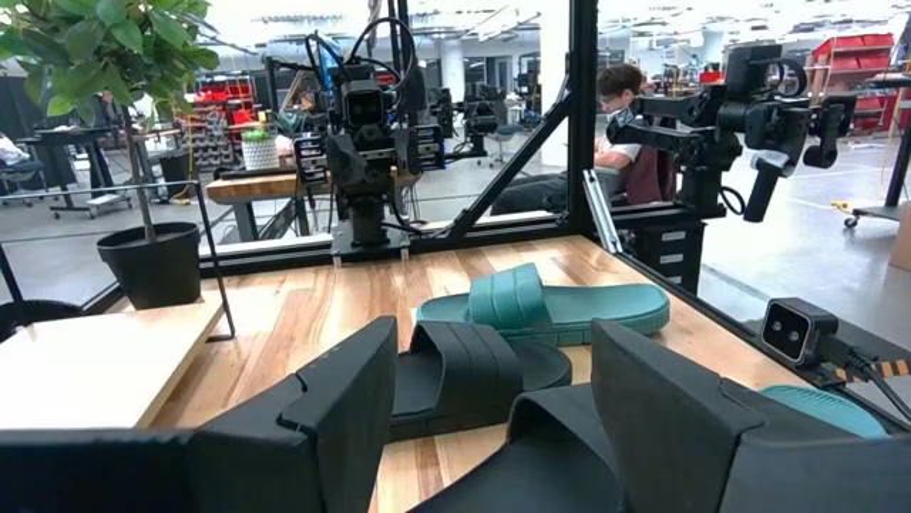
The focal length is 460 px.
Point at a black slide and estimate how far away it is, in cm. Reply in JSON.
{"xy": [463, 371], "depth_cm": 36.0}
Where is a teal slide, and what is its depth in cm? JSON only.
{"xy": [543, 314], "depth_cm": 45.8}
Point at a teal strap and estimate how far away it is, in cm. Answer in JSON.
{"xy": [507, 307], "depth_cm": 46.2}
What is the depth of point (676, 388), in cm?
6.9
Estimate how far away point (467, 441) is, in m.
0.366
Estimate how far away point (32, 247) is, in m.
4.060
